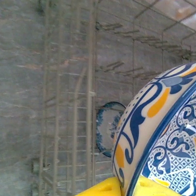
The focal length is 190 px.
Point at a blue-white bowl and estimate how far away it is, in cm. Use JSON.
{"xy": [104, 127], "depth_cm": 44.3}
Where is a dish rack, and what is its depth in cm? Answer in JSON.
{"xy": [90, 96], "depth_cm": 19.3}
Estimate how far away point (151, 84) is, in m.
0.094
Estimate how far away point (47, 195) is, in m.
0.377
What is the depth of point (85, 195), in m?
0.072
